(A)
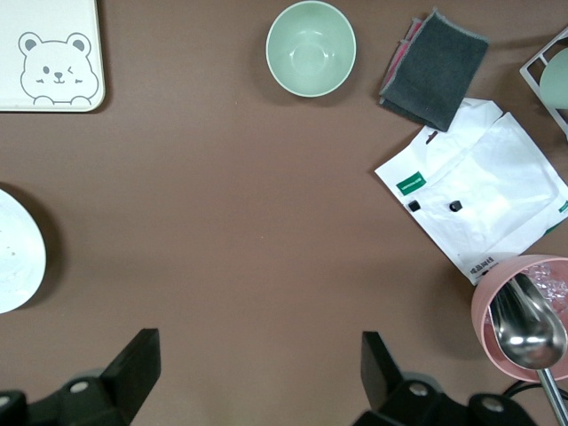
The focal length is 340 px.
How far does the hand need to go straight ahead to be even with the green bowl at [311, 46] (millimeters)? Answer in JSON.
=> {"estimate_mm": 358}
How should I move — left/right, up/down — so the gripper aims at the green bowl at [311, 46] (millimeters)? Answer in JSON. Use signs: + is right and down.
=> {"right_mm": 50, "down_mm": -261}
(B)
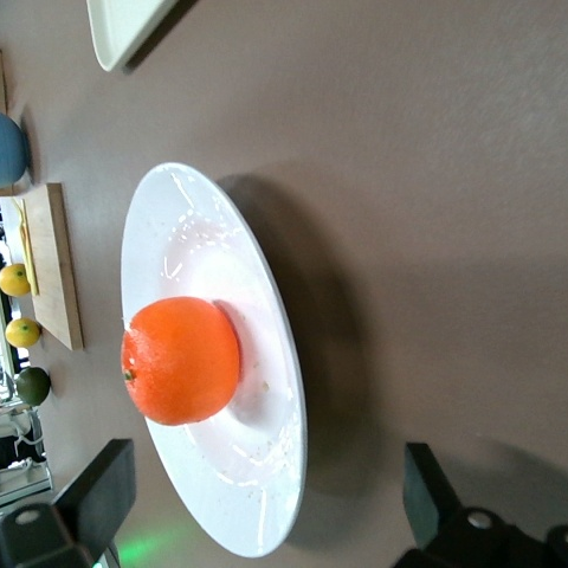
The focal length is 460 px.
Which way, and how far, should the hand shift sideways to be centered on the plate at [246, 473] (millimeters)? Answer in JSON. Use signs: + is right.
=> {"right_mm": -20}
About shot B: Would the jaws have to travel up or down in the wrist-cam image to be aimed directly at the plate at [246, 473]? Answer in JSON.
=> {"estimate": "down"}
